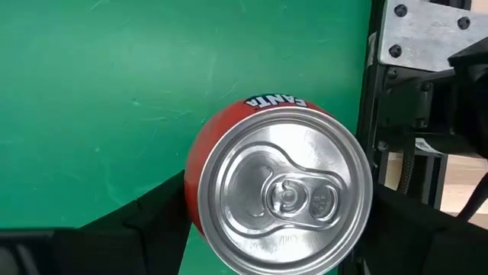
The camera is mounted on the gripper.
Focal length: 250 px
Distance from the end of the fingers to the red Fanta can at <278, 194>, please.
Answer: 1.3 in
